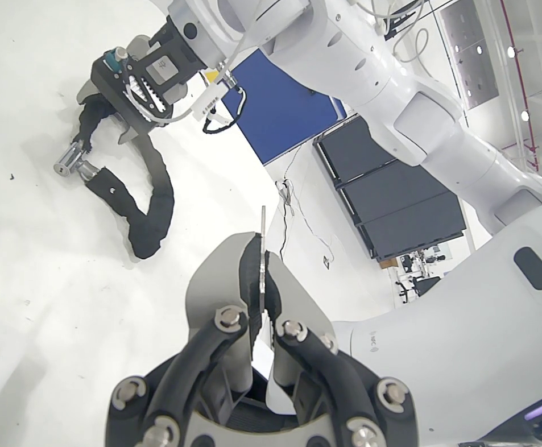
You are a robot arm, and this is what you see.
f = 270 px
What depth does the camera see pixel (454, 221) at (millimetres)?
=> I'd estimate 4259 millimetres.
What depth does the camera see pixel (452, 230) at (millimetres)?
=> I'd estimate 4329 millimetres.
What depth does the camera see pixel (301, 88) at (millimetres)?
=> I'd estimate 1167 millimetres.
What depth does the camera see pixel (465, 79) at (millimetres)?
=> I'd estimate 4924 millimetres.
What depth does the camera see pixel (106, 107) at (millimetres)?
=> I'd estimate 364 millimetres.
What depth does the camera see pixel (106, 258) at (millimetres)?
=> I'd estimate 316 millimetres.
